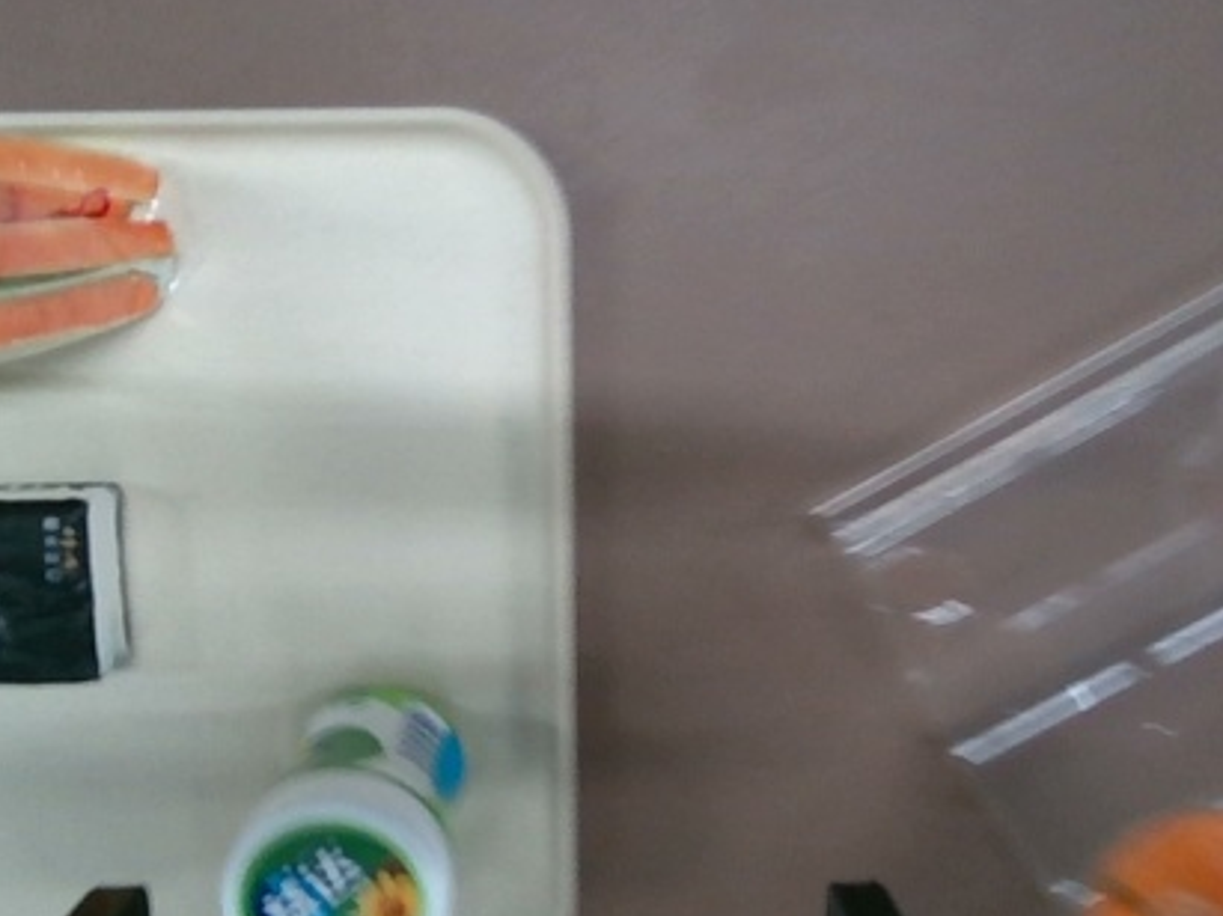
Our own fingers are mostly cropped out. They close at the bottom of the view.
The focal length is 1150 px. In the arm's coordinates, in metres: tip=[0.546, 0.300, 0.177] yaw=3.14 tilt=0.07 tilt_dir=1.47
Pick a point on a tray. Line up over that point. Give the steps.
Tray: at (352, 352)
Going straight down, the gripper lands at: (546, 556)
Gap right in the picture ≈ -0.054 m
Gap up in the picture ≈ 0.062 m
Picture right, in the arm's axes = (cos(yaw), sin(yaw)) = (cos(3.14), sin(3.14)) = (-1.000, 0.002)
Picture up, in the arm's axes = (-sin(yaw), cos(yaw)) = (-0.002, -1.000)
Move = gap right × picture right + gap up × picture up = -0.054 × (-1.000, 0.002) + 0.062 × (-0.002, -1.000) = (0.054, -0.062) m
Target = tip + move = (0.546, 0.300) + (0.054, -0.062) = (0.600, 0.238) m
Length of the move = √(0.054² + (-0.062)²) = 0.082 m
Lined up before moving (within 0.02 m)? 0.082 ≥ 0.02, so no
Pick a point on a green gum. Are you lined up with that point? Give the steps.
Green gum: at (340, 878)
Going straight down, the gripper lands at: (546, 556)
Gap right in the picture ≈ -0.048 m
Gap up in the picture ≈ -0.057 m
Picture right, in the arm's axes = (cos(yaw), sin(yaw)) = (cos(3.14), sin(3.14)) = (-1.000, 0.002)
Picture up, in the arm's axes = (-sin(yaw), cos(yaw)) = (-0.002, -1.000)
Move = gap right × picture right + gap up × picture up = -0.048 × (-1.000, 0.002) + (-0.057) × (-0.002, -1.000) = (0.048, 0.057) m
Target = tip + move = (0.546, 0.300) + (0.048, 0.057) = (0.594, 0.357) m
Length of the move = √(0.048² + 0.057²) = 0.075 m
Lined up (within 0.02 m)? 0.075 ≥ 0.02, so no
